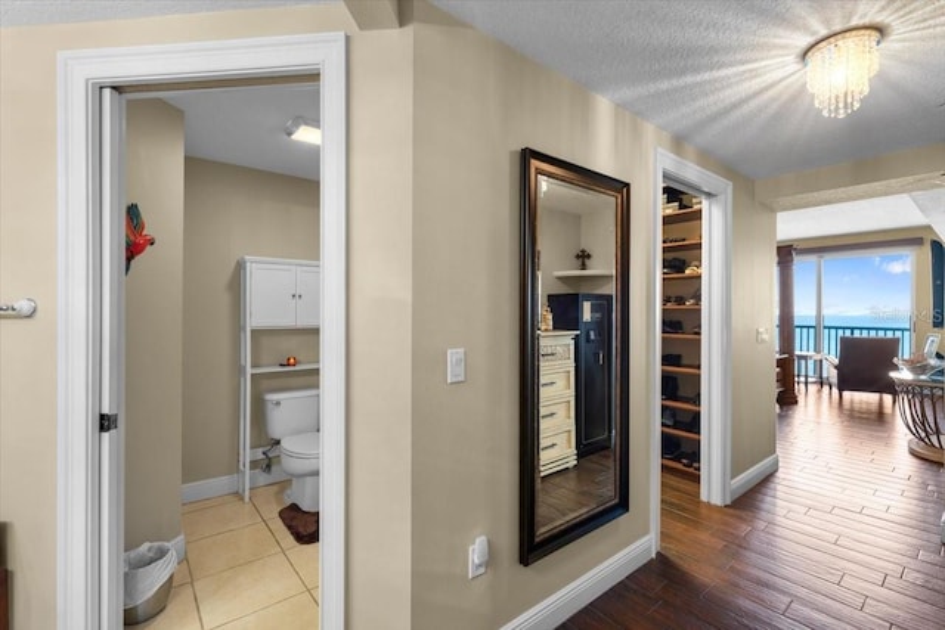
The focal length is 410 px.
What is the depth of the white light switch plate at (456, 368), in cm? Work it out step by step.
Opposite edges: (456, 347), (456, 383)
Physical size ~ 12.9 cm
Size in pixels = 383 - 347 = 36 px
Distance = focal length * physical size / size in pixels = 410 * 12.9 / 36 = 146.9 cm
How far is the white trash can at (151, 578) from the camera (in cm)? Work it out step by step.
Opposite edges: (146, 541), (146, 621)
Physical size ~ 36.0 cm
Size in pixels = 621 - 541 = 80 px
Distance = focal length * physical size / size in pixels = 410 * 36.0 / 80 = 184.5 cm
